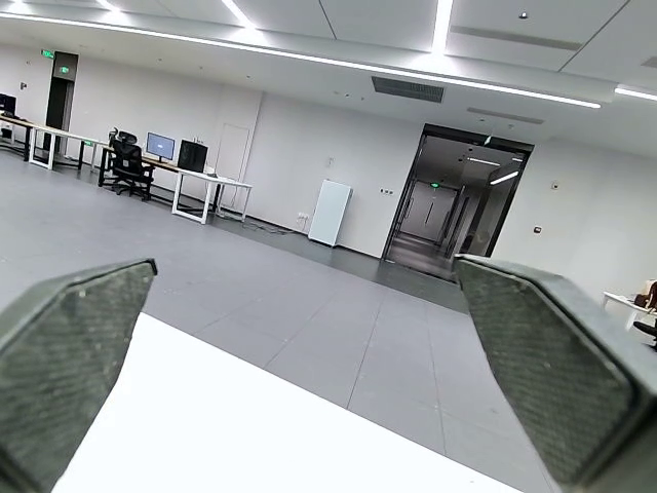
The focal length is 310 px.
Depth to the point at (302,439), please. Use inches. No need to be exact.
It's roughly 15 in from the lens.
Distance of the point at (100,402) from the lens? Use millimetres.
Somewhere near 71 mm.
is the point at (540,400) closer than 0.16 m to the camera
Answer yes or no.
Yes
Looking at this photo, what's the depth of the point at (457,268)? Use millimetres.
92 mm, roughly.
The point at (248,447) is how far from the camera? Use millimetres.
The depth is 356 mm.
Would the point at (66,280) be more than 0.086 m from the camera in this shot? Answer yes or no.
No
